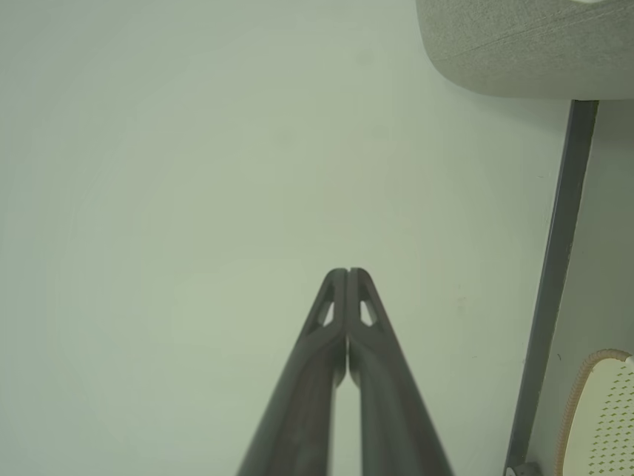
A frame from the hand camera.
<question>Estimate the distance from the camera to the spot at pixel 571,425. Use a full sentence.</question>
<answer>The estimated depth of the spot at pixel 571,425 from the camera is 462mm.</answer>
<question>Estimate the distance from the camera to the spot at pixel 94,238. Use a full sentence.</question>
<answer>The estimated depth of the spot at pixel 94,238 from the camera is 601mm.</answer>
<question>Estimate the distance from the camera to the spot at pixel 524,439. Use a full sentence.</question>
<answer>The estimated depth of the spot at pixel 524,439 from the camera is 800mm.</answer>
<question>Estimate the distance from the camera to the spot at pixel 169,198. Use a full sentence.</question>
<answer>The estimated depth of the spot at pixel 169,198 from the camera is 585mm.</answer>
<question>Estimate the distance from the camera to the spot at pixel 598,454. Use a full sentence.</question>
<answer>The estimated depth of the spot at pixel 598,454 from the camera is 469mm.</answer>
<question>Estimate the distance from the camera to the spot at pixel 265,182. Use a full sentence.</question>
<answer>The estimated depth of the spot at pixel 265,182 from the camera is 582mm.</answer>
